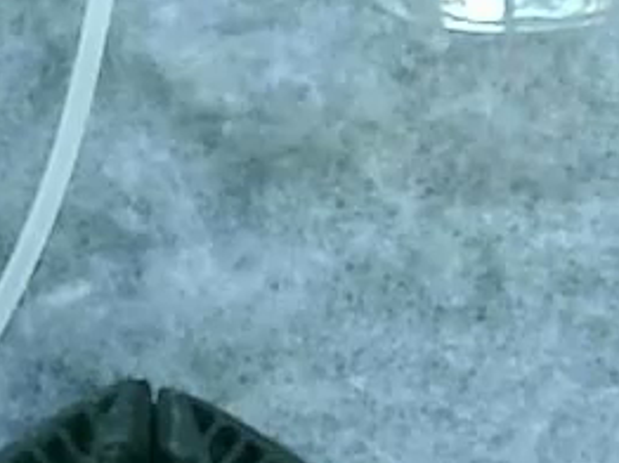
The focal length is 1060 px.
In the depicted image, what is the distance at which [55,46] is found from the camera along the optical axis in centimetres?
13.9

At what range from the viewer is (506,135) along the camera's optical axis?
141mm

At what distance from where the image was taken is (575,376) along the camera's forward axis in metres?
0.14

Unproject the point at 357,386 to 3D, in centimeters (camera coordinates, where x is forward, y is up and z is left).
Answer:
(13.6, -2.0, -0.6)

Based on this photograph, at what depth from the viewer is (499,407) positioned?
13.6cm

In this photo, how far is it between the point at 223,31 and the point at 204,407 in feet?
0.16

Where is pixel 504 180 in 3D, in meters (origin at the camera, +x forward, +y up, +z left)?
(0.140, 0.007, -0.025)

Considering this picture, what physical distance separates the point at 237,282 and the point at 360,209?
0.061 feet

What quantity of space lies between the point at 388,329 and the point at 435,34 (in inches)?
1.56

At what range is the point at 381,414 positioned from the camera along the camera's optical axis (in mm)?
135

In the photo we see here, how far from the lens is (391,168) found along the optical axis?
0.457ft

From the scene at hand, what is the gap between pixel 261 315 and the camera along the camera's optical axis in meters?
0.14

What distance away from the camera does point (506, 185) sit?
0.459 ft

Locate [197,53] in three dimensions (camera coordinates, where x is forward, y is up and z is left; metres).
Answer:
(0.140, 0.024, 0.015)

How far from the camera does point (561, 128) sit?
141mm

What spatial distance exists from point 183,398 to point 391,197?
0.04 m

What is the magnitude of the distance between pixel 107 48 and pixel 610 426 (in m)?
0.08

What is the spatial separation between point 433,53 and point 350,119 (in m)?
0.01
